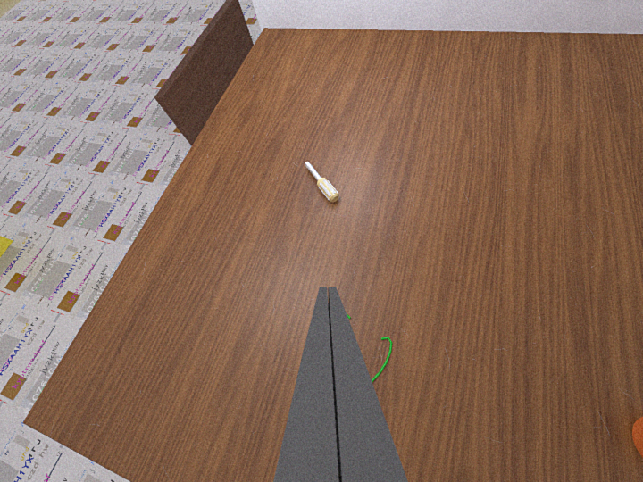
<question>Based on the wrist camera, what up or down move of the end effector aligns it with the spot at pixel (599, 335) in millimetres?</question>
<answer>down by 187 mm</answer>
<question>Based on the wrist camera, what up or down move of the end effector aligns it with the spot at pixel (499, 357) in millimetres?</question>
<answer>down by 217 mm</answer>
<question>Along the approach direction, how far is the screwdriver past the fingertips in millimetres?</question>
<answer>387 mm</answer>
